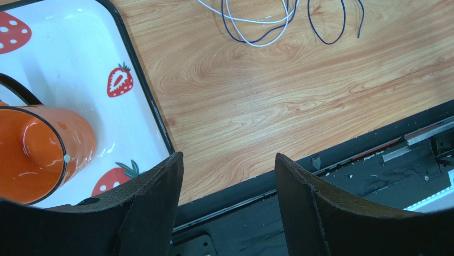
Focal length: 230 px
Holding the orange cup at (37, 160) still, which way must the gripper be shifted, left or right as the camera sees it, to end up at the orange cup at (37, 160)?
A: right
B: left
B: left
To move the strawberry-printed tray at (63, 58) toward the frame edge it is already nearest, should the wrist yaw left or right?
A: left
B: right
B: right
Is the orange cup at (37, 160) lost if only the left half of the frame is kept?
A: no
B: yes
A: no
